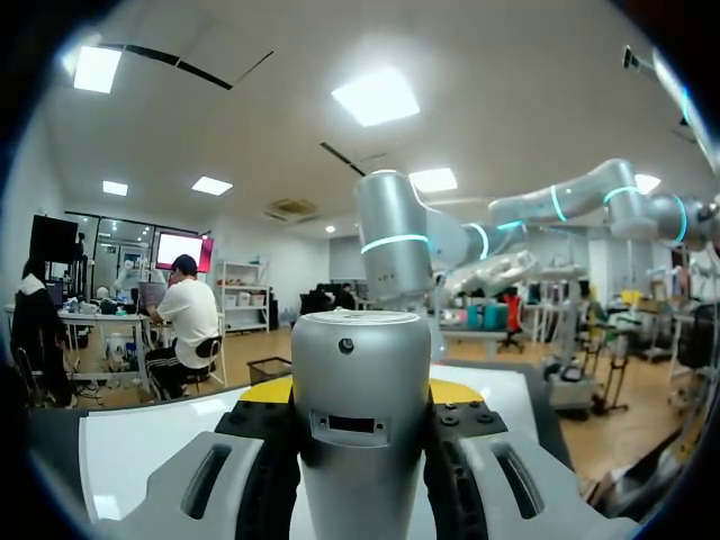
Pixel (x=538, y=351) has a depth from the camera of 3.00 m.
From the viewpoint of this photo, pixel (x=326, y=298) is 5.84 m away.
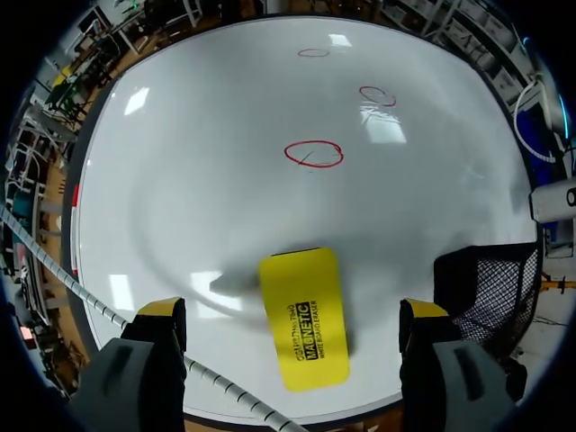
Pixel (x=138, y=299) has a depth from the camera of 0.13 m.
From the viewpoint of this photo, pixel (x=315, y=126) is 0.15 m away.
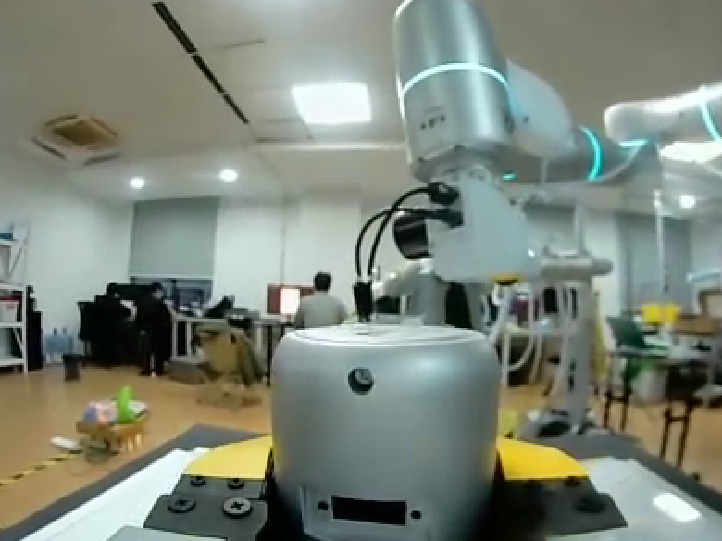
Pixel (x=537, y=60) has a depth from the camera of 2.22 m.
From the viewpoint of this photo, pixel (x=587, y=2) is 1.55 m away.
